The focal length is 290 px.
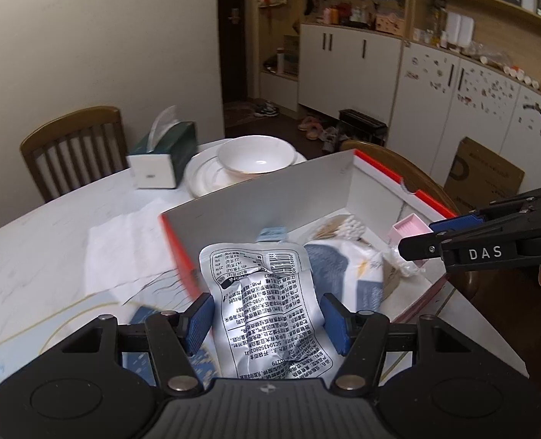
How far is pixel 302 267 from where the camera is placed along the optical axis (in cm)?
16.9

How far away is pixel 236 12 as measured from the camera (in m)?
2.386

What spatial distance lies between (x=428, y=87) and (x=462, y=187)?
67.0 cm

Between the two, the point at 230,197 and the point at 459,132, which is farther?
the point at 459,132

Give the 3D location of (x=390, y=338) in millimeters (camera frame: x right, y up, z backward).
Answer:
(42, -41, -88)

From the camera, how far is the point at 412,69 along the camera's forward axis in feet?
4.968

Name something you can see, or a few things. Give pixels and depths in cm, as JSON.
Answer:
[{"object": "green tissue box", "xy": [163, 154], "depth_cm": 44.7}, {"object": "pink tray", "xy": [408, 227], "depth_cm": 23.4}, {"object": "crumpled silver packet", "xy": [262, 304], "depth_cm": 14.4}, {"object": "red box", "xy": [381, 167], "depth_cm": 35.5}]

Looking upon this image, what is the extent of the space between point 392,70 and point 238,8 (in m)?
1.796

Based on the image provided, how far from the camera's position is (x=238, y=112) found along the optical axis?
2.778 m

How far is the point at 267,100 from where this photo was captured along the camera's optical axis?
2934 mm

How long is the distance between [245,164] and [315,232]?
5.89 inches

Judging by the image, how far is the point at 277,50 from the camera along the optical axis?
2481mm

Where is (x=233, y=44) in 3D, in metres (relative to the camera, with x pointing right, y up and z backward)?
(-0.387, 1.853, -2.605)

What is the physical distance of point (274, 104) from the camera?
2.870 meters

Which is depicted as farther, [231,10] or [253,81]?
[253,81]

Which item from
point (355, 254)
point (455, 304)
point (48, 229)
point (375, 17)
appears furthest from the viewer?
point (375, 17)

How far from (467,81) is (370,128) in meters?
0.795

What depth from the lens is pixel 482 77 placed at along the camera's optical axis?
115.0cm
